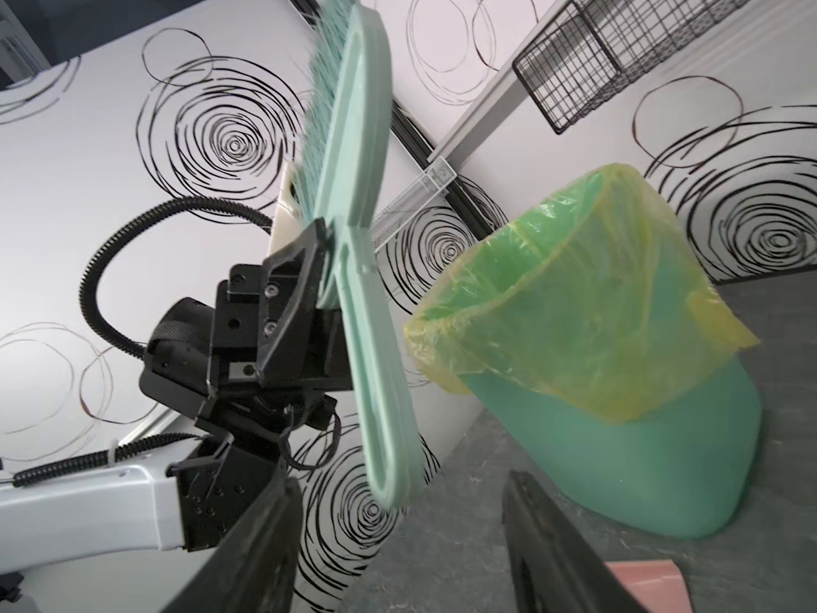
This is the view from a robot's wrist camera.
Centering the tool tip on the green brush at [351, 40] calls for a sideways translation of 15 millimetres left.
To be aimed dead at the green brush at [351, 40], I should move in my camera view up.
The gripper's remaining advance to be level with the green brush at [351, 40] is 88 millimetres.
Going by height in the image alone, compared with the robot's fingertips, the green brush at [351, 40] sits higher.
